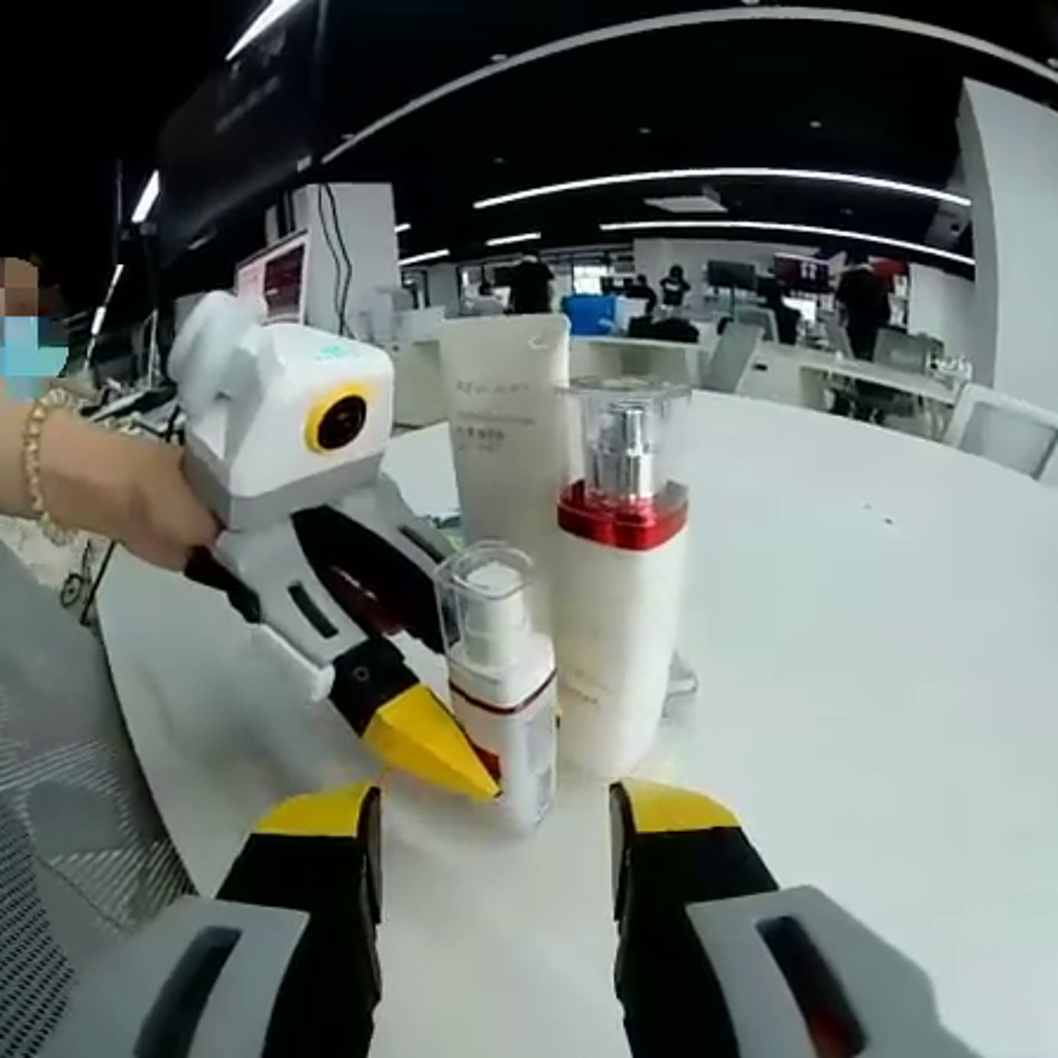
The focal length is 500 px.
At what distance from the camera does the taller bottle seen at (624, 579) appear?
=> 153 millimetres.
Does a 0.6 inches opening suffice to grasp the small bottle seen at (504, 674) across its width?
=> No.
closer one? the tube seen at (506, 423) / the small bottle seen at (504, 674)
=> The small bottle.
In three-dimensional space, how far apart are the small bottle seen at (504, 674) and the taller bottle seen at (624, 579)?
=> 48 millimetres.
